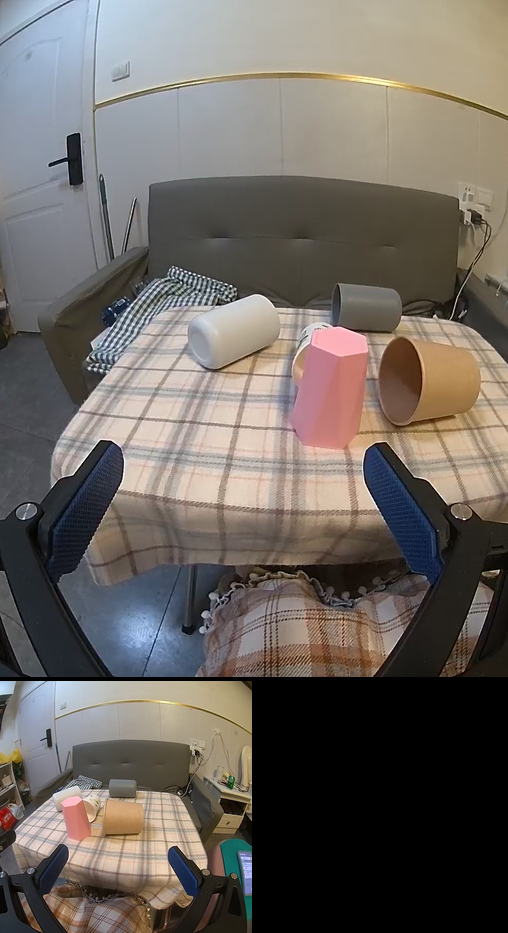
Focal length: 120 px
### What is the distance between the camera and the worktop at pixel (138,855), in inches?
9.3

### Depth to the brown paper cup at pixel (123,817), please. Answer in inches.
9.9

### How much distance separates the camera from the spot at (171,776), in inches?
38.8

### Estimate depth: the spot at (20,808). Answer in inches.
47.6

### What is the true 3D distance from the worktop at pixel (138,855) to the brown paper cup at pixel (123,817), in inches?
3.5

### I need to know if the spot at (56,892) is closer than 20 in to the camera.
Yes.

